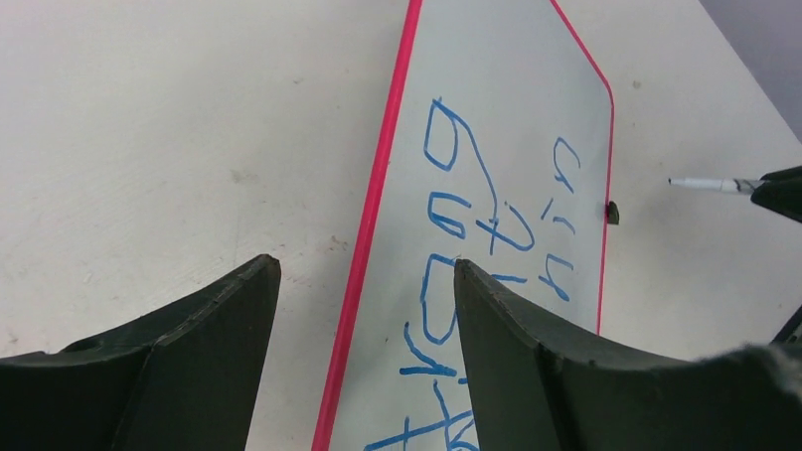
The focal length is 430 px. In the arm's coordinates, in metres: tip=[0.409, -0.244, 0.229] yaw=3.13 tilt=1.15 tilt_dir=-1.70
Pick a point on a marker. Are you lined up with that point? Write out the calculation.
Marker: at (738, 187)
Spot straight below the gripper: (342, 278)
Gap right in the image ~ 0.258 m
Gap up in the image ~ 0.070 m
Image right, in the arm's axes = (cos(yaw), sin(yaw)) = (cos(3.13), sin(3.13)) = (-1.000, 0.012)
Image up, in the arm's axes = (-sin(yaw), cos(yaw)) = (-0.012, -1.000)
Move = gap right * image right + gap up * image up = 0.258 * (-1.000, 0.012) + 0.070 * (-0.012, -1.000) = (-0.259, -0.067) m
New position = tip + move = (0.409, -0.244) + (-0.259, -0.067) = (0.150, -0.311) m
Distance to move = sqrt((-0.259)**2 + (-0.067)**2) = 0.268 m
Lined up (within 0.02 m)? 0.268 >= 0.02, so no
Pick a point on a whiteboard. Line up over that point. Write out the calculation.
Whiteboard: at (490, 172)
Spot straight below the gripper: (342, 278)
Gap right in the image ~ 0.097 m
Gap up in the image ~ 0.073 m
Image right, in the arm's axes = (cos(yaw), sin(yaw)) = (cos(3.13), sin(3.13)) = (-1.000, 0.012)
Image up, in the arm's axes = (-sin(yaw), cos(yaw)) = (-0.012, -1.000)
Move = gap right * image right + gap up * image up = 0.097 * (-1.000, 0.012) + 0.073 * (-0.012, -1.000) = (-0.098, -0.072) m
New position = tip + move = (0.409, -0.244) + (-0.098, -0.072) = (0.311, -0.316) m
Distance to move = sqrt((-0.098)**2 + (-0.072)**2) = 0.122 m
Already lined up (within 0.02 m)? 0.122 >= 0.02, so no
